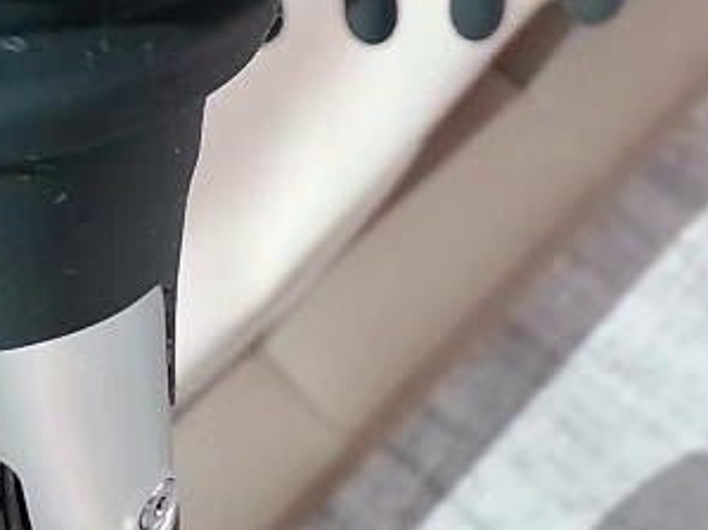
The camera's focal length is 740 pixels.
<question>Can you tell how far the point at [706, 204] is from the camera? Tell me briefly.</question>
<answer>Estimated at 666mm.</answer>
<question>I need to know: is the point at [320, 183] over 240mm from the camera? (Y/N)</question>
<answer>Y</answer>
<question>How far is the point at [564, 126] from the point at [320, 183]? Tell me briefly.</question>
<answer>Straight line: 169mm.</answer>
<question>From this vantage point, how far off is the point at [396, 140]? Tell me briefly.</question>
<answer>Roughly 389mm.</answer>
